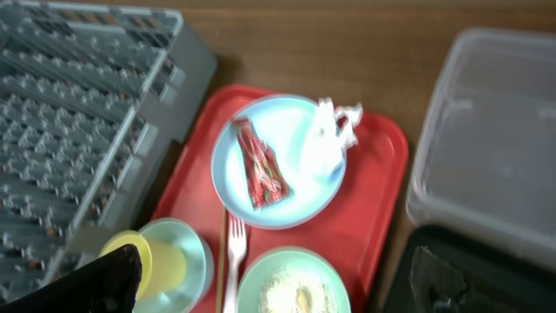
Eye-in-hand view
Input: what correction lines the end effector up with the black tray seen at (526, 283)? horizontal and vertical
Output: 0.249 m right / 0.160 m down
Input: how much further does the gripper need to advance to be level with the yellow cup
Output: 0.171 m
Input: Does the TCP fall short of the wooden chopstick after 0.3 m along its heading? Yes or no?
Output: No
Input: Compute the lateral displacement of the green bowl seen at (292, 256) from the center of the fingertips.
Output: 0.018 m right
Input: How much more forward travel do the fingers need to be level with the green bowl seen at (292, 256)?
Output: 0.163 m
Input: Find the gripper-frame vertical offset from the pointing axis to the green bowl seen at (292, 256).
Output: 0.158 m down
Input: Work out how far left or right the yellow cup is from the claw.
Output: 0.130 m left
